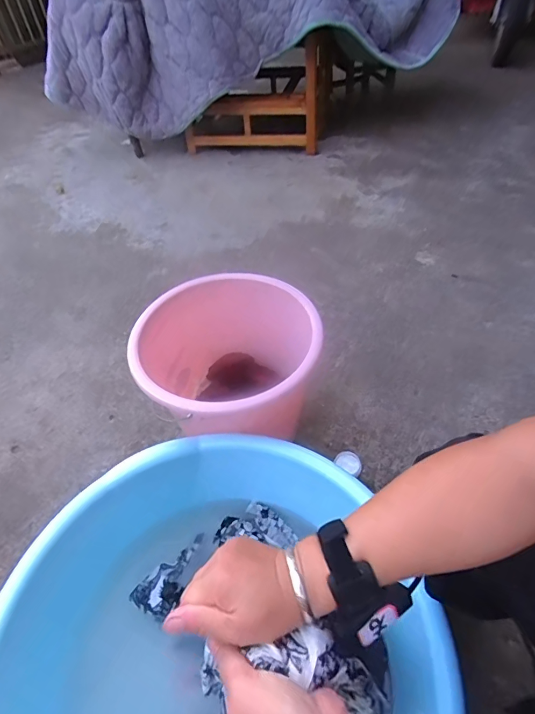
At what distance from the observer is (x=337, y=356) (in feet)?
3.419

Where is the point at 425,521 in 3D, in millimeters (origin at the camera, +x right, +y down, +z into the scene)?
(119, 124, 311)

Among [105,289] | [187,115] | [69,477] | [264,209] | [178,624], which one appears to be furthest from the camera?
[187,115]

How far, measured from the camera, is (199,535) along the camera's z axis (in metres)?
0.722

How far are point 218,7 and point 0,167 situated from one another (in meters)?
1.221

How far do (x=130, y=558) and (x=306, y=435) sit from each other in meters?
0.420

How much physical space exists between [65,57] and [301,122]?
970 mm

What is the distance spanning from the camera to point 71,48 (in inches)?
62.64

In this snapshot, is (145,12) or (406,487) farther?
(145,12)

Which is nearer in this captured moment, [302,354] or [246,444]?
[246,444]

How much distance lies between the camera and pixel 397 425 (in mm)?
892

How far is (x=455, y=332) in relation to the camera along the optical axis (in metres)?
1.042

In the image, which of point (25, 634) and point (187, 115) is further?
point (187, 115)

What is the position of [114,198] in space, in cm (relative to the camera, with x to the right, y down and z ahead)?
(-60.9, -63.1, 163.5)

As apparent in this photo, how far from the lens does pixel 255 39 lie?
4.894ft

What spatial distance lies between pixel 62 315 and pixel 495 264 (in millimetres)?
1280

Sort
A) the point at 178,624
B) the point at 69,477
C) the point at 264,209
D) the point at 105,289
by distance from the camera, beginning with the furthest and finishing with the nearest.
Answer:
the point at 264,209 > the point at 105,289 > the point at 69,477 > the point at 178,624

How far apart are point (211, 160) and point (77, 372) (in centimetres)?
117.3

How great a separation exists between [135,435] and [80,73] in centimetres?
156.7

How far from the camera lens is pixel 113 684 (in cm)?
58.5

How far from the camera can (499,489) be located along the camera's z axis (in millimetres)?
299

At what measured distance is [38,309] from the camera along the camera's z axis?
1.232 m

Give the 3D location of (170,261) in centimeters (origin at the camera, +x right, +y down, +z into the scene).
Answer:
(-31.4, -30.7, 132.6)
